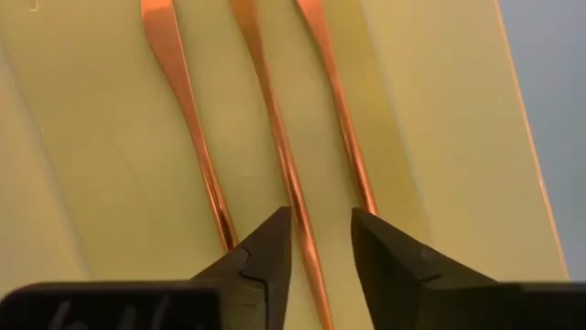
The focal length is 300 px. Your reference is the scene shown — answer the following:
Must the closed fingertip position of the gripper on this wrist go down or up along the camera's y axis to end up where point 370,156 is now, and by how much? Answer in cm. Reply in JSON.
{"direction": "up", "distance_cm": 2.5}

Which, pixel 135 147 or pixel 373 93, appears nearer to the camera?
pixel 135 147

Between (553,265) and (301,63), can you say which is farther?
(553,265)

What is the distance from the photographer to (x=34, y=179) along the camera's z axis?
4.97 inches

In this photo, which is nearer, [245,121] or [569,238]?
[245,121]

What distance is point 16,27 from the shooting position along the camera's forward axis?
0.409ft

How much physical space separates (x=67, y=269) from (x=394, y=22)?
0.199m

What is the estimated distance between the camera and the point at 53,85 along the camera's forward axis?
128 millimetres

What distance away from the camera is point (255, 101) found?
14.6 centimetres

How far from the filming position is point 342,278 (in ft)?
0.513

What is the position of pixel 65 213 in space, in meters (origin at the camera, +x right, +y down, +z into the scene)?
(-0.102, 0.020, 0.130)

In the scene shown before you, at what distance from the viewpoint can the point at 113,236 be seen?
134 millimetres

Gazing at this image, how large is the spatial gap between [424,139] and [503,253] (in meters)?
0.086

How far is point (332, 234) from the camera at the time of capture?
155 mm

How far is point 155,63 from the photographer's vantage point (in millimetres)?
137

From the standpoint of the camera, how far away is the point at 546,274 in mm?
182

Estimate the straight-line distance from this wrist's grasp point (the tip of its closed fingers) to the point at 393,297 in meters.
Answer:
0.043

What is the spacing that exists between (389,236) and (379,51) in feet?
0.369

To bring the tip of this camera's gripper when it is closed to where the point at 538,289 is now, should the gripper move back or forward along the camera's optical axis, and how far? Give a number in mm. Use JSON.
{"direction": "back", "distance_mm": 75}

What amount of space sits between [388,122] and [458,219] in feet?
0.230

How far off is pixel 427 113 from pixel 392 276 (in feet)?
0.390

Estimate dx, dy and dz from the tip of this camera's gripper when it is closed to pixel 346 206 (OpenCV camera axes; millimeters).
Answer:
(17, 1, 46)

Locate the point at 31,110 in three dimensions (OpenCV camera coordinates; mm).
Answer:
(-113, -25, 126)

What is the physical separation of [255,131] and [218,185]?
0.032m

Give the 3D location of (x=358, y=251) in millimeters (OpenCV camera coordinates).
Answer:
(20, 27, 95)
